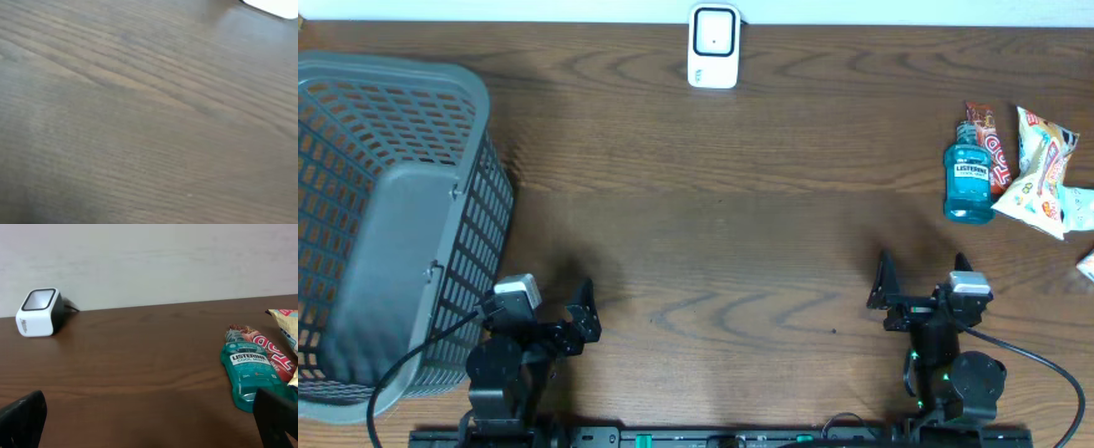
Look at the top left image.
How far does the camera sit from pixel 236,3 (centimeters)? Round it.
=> 48 centimeters
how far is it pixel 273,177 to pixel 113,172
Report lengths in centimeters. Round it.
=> 13 centimeters
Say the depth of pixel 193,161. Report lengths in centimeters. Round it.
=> 29 centimeters
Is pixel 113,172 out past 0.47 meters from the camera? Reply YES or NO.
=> NO
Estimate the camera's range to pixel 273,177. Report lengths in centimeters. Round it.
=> 32 centimeters
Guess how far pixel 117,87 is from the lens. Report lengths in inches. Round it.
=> 12 inches
